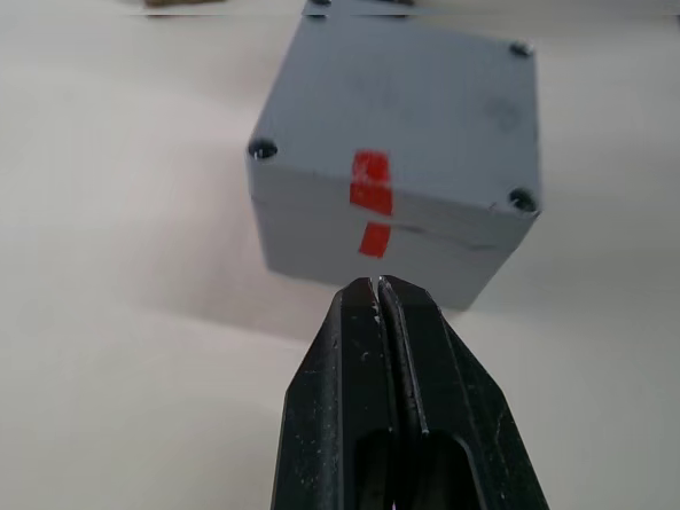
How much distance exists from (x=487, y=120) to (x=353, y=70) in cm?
4.1

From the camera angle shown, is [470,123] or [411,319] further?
[470,123]

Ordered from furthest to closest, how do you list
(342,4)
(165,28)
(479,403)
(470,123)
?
(165,28) > (342,4) > (470,123) > (479,403)

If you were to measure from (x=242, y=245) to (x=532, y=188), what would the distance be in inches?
3.75

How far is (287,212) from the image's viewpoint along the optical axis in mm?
125

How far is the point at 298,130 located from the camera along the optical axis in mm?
117

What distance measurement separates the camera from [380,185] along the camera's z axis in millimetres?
109

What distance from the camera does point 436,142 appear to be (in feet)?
0.39

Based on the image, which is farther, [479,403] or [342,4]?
[342,4]

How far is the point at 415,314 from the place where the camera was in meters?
0.07

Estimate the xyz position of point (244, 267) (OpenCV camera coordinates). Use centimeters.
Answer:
(-3.3, 0.4, 15.5)

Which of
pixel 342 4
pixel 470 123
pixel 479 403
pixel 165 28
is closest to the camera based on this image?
pixel 479 403

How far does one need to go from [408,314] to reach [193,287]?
9.6cm

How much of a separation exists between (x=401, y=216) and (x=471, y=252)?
24 millimetres

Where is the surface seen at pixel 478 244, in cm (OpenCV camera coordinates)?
(3.7, -0.3, 12.1)

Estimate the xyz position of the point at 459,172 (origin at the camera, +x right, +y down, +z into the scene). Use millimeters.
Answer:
(29, -20, 113)

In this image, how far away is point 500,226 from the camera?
0.11 m

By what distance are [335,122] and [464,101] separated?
3.8 cm

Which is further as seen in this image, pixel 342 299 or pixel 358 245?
pixel 358 245

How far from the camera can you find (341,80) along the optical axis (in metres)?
0.13

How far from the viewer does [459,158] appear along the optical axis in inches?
4.54

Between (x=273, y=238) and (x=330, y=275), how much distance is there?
24 millimetres

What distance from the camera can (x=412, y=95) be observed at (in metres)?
0.13
